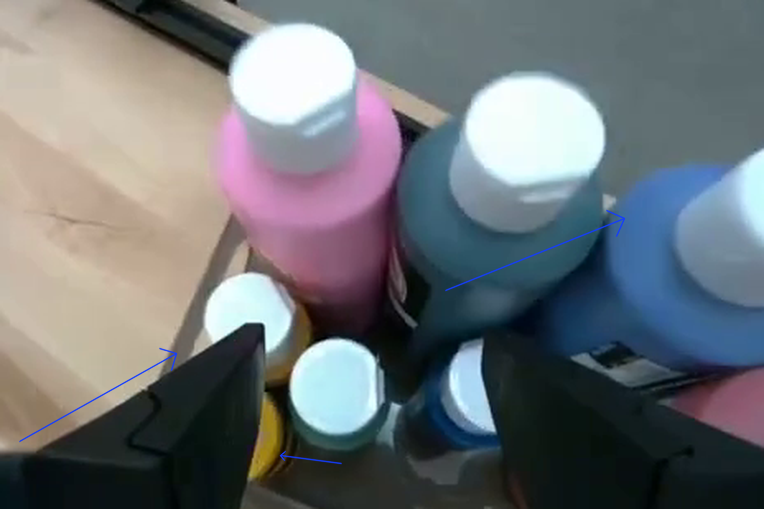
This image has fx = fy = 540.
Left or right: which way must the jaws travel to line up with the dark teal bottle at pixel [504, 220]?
To grasp the dark teal bottle at pixel [504, 220], the jaws have to slide right.
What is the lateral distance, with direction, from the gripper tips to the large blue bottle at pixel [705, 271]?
For the fingers to line up with the large blue bottle at pixel [705, 271], the hand should shift 68 millimetres to the right.
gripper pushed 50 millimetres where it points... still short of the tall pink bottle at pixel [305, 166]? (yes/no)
no
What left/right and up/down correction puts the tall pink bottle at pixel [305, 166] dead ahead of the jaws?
For a straight-on approach to the tall pink bottle at pixel [305, 166], shift the end effector 16 millimetres to the left and 30 millimetres up.
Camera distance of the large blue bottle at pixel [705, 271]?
The depth of the large blue bottle at pixel [705, 271] is 111 millimetres.
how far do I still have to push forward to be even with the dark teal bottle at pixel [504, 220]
Counting only the direction the gripper points, the dark teal bottle at pixel [504, 220] is ahead of the jaw tips by 18 millimetres.
